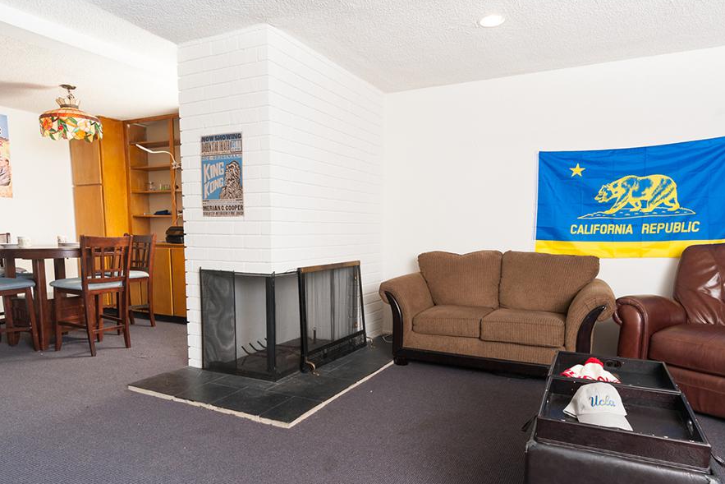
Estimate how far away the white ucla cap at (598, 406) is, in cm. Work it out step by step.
Edges: (563, 411), (628, 421)
True size ~ 20.2 cm
Size in pixels = sqrt((628 - 563)**2 + (421 - 411)**2) = 66 px
Focal length ~ 470 px
Depth = focal length * true size / size in pixels = 470 * 20.2 / 66 = 143.8 cm
